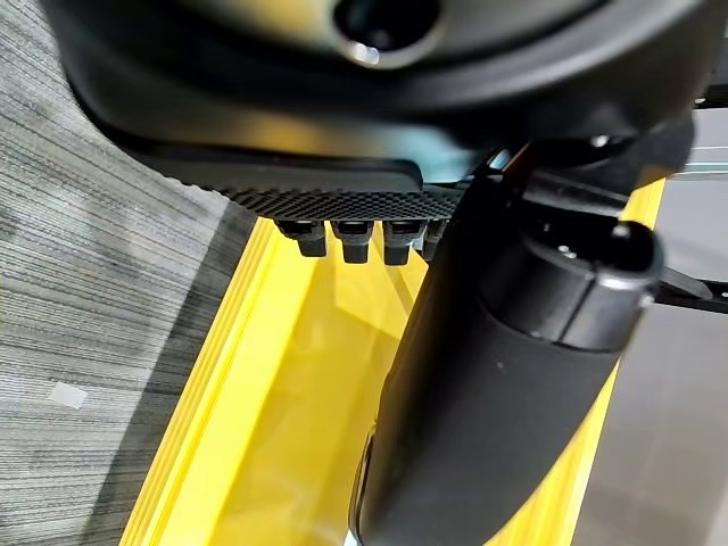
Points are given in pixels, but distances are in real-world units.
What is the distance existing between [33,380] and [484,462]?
0.635 metres

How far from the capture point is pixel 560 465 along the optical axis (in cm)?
22.3

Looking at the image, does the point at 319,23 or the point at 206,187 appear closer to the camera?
the point at 319,23

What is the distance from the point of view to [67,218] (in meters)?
0.453

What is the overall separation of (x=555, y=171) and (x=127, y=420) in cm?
71.7

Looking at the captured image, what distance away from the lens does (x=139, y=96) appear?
0.049 metres

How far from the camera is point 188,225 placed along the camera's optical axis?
578 millimetres

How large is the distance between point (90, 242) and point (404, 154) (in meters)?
0.592

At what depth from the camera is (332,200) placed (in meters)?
0.084

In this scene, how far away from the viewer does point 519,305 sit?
0.051m

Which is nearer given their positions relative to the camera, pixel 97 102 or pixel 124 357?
pixel 97 102

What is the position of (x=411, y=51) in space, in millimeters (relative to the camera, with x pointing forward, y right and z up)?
(43, 4, 30)

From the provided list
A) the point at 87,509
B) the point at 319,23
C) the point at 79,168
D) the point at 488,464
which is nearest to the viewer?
the point at 319,23

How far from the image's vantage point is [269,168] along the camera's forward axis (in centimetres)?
6.2

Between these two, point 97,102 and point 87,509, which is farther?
point 87,509

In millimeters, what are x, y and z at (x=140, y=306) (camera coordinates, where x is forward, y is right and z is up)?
(545, -386, -31)

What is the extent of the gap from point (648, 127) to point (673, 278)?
665 mm

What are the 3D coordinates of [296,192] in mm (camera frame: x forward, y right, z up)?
(77, -19, 21)

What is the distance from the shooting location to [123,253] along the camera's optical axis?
1.679 ft

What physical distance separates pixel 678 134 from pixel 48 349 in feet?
2.158

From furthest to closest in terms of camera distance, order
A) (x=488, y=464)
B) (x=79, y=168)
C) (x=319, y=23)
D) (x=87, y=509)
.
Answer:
(x=87, y=509) > (x=79, y=168) > (x=488, y=464) > (x=319, y=23)

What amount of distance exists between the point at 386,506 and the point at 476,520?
0.019m

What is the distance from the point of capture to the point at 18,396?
446 mm
